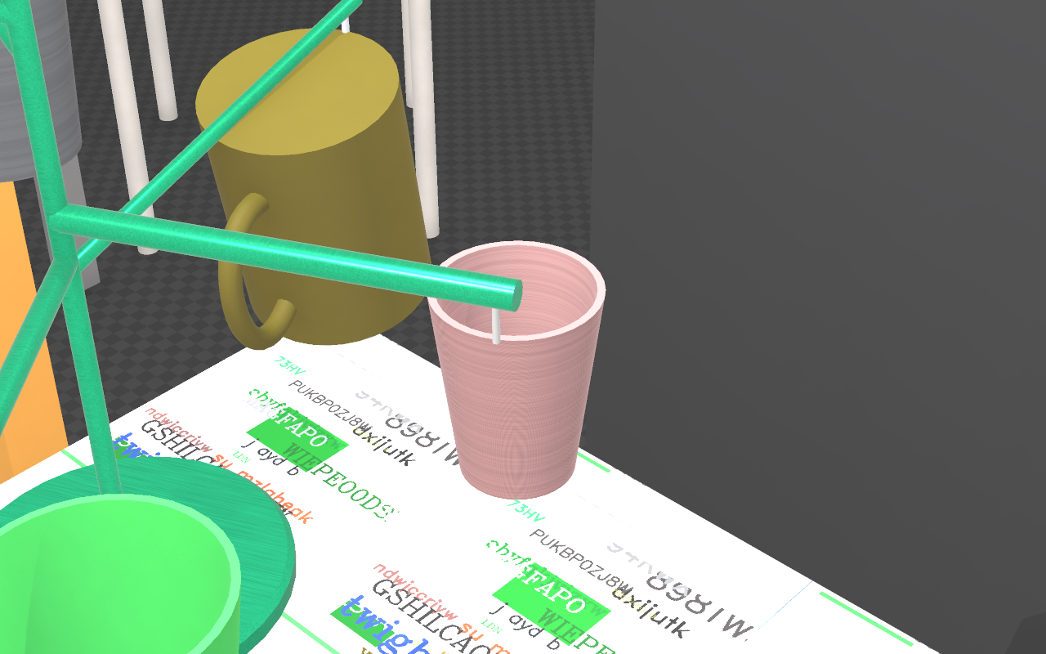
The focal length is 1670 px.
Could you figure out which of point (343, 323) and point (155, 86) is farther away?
point (155, 86)
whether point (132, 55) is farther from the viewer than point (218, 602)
Yes.
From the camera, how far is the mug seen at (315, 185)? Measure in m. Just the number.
0.679
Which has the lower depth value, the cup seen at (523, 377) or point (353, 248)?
cup seen at (523, 377)
